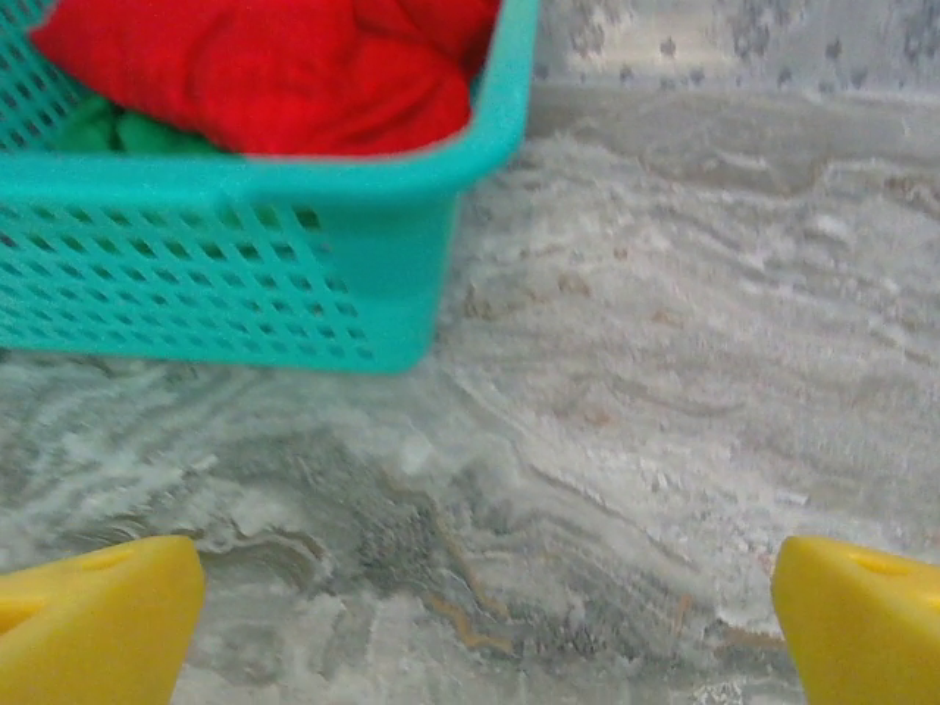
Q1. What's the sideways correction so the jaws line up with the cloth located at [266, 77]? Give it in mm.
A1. 95 millimeters to the left

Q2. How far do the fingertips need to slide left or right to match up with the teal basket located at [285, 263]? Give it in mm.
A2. 55 millimeters to the left

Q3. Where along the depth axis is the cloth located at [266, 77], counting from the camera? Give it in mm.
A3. 248 millimeters

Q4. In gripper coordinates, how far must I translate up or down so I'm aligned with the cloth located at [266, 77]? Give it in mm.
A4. 73 millimeters up

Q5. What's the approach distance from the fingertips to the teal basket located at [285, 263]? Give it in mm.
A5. 85 millimeters

